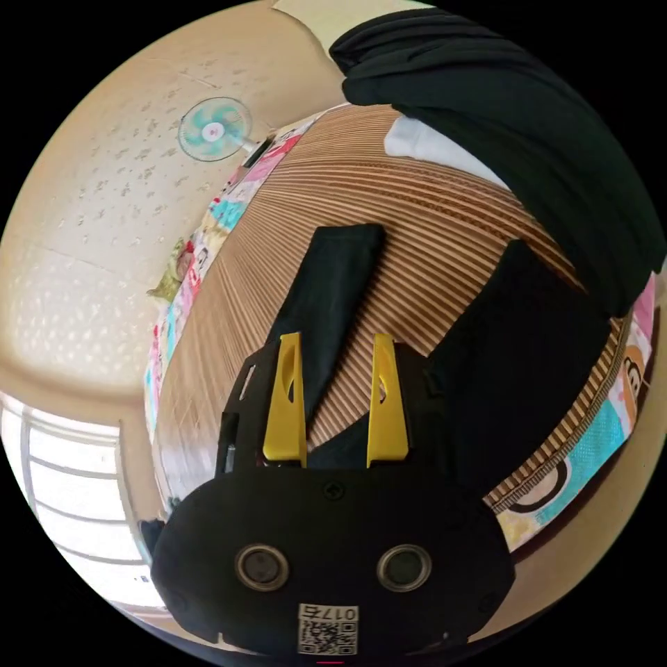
more remote of the spot at pixel column 315, row 389 and the spot at pixel column 189, row 387: the spot at pixel column 189, row 387
Euclidean the spot at pixel column 442, row 198–the spot at pixel column 315, row 389: 26.2 centimetres
d(the spot at pixel column 174, row 305, the spot at pixel column 459, row 304): 136.2 centimetres
the spot at pixel column 242, row 220 z-depth: 52.2 centimetres
nearer of the spot at pixel column 174, row 305 and the spot at pixel column 346, row 399: the spot at pixel column 346, row 399
